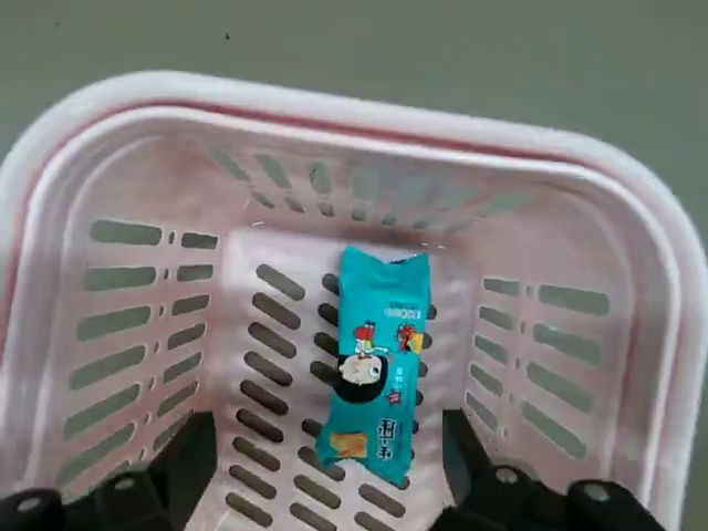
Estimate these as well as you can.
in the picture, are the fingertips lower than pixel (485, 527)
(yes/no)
No.
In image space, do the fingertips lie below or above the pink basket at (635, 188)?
Below.
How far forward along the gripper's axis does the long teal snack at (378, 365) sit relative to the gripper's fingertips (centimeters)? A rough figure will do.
Approximately 8 centimeters.
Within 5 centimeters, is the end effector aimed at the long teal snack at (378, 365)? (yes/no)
Yes.
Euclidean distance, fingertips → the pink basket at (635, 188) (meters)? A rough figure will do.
Approximately 0.12 meters.
